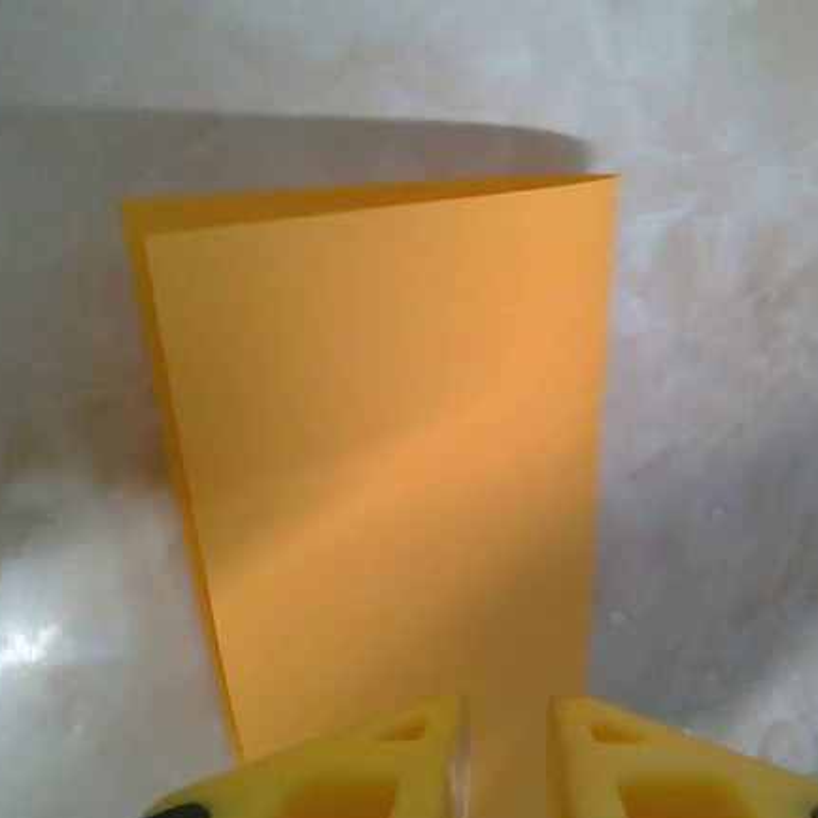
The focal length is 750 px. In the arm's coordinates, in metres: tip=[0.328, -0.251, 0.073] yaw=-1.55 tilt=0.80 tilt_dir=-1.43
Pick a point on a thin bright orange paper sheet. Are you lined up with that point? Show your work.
Thin bright orange paper sheet: pixel (378, 354)
Going straight down, the gripper lands at: (310, 593)
Gap right in the image ~ 0.015 m
Gap up in the image ~ 0.039 m
Image right, in the arm's axes = (cos(yaw), sin(yaw)) = (cos(-1.55), sin(-1.55)) = (0.021, -1.000)
Image up, in the arm's axes = (-sin(yaw), cos(yaw)) = (1.000, 0.021)
Move = gap right * image right + gap up * image up = 0.015 * (0.021, -1.000) + 0.039 * (1.000, 0.021) = (0.039, -0.014) m
Target = tip + move = (0.328, -0.251) + (0.039, -0.014) = (0.367, -0.265) m
Distance to move = sqrt(0.039**2 + (-0.014)**2) = 0.041 m
Lined up (within 0.02 m)? 0.041 >= 0.02, so no
